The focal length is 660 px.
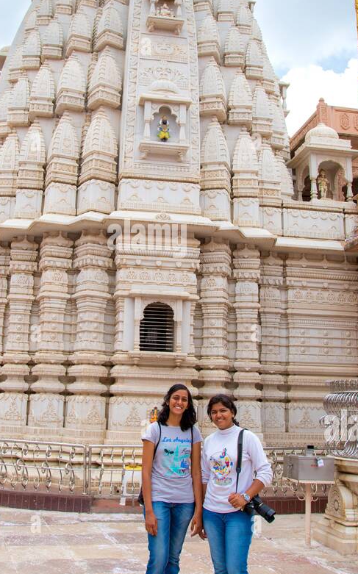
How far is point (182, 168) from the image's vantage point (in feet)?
51.2

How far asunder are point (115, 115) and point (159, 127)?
4.48ft

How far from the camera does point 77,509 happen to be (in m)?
10.2

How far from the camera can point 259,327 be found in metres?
16.5

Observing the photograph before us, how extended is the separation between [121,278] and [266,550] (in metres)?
7.85

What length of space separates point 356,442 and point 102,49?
500 inches

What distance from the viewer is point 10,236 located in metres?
15.8

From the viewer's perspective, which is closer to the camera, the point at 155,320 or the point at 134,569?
the point at 134,569

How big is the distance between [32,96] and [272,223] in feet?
23.0

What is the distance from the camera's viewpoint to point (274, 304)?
16.7m

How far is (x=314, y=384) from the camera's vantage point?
16.4 meters

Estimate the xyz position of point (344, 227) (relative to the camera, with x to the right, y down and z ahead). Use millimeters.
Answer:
(4305, -1559, 17329)

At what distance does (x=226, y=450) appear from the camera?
4.91 m

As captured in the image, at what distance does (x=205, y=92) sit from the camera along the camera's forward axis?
55.6 feet

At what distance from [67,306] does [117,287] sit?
4.95 ft

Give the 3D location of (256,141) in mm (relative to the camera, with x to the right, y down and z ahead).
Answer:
(2073, -3888, 17559)

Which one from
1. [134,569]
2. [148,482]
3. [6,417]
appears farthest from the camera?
[6,417]

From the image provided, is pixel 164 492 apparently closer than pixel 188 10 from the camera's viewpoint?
Yes

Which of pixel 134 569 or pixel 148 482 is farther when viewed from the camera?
pixel 134 569

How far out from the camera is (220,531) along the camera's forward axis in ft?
15.8

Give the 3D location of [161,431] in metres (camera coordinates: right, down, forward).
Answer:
(-0.14, 1.10, 5.01)

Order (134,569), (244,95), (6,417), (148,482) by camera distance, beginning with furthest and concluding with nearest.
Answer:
(244,95)
(6,417)
(134,569)
(148,482)

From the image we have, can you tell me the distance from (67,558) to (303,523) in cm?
412
